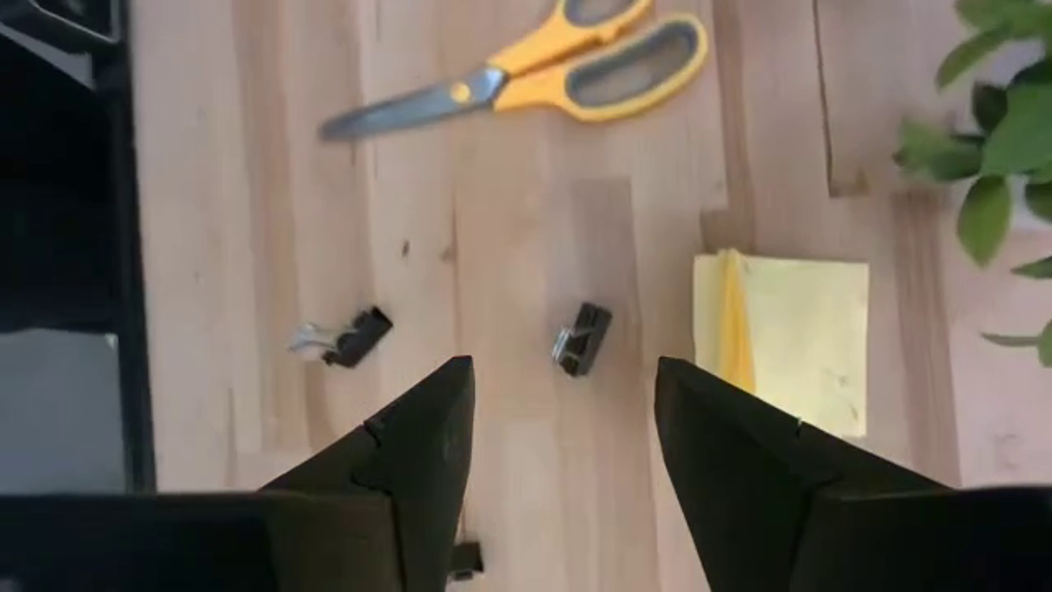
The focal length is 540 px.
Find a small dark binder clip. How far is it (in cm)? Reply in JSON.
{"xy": [579, 339], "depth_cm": 25.9}
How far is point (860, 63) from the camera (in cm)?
24.1
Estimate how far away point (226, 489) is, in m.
0.292
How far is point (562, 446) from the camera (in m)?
0.264
